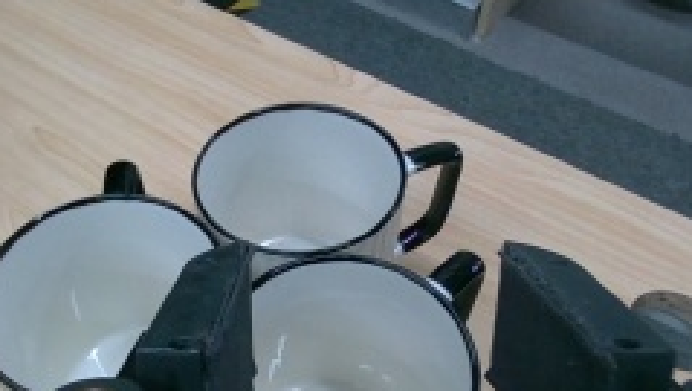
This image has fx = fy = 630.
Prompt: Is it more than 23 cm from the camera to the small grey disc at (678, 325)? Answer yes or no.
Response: yes

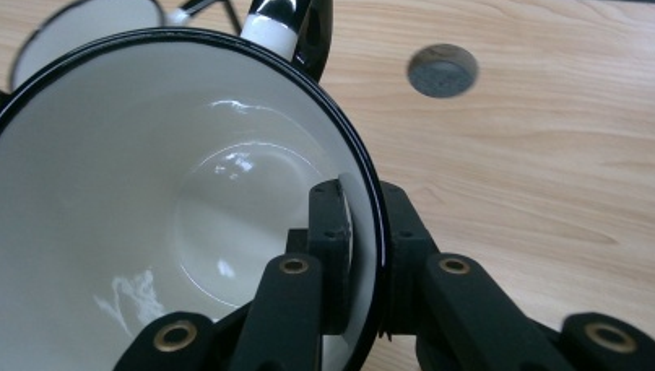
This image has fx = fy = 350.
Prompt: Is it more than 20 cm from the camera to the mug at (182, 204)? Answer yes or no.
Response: no

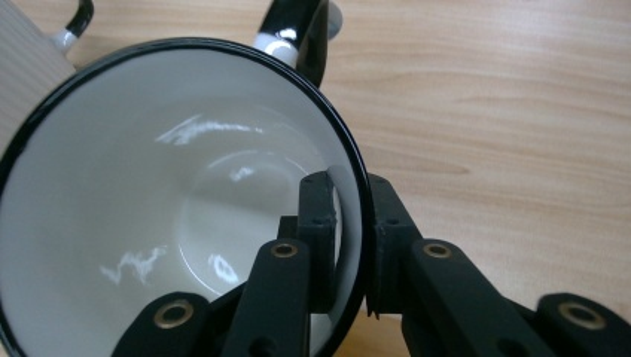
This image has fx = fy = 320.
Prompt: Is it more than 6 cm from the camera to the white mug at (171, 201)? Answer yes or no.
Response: yes

